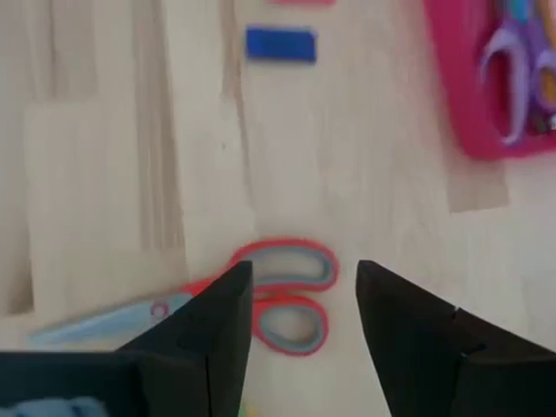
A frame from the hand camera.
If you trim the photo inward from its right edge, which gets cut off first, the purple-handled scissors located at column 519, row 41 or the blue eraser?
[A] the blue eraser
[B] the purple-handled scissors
[B]
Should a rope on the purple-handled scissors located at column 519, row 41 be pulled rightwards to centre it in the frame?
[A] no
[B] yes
[A]
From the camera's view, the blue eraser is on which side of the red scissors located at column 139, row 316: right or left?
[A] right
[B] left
[A]
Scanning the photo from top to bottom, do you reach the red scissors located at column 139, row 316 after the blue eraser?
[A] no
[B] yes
[B]
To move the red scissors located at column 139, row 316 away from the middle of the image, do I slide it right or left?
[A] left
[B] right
[A]
